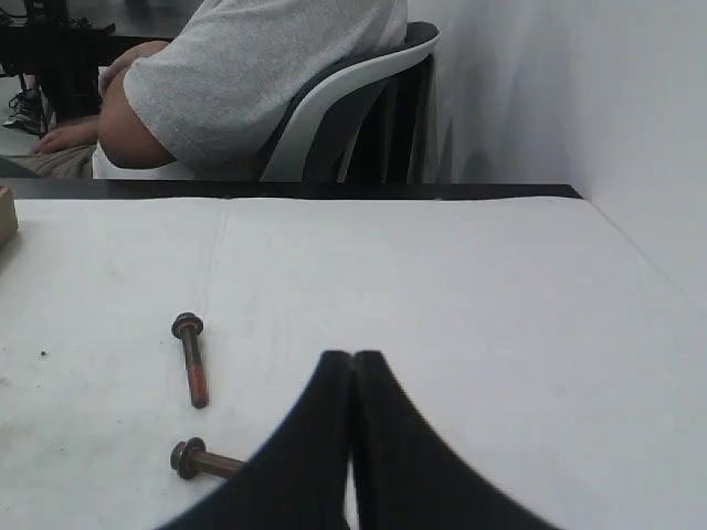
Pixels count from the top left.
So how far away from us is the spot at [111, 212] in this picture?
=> 19.6 in.
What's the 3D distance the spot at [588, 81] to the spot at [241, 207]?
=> 15.4 in.
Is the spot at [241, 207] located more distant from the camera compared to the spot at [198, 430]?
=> Yes.
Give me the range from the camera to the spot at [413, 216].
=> 21.1 in.
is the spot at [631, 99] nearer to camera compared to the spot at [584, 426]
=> No.
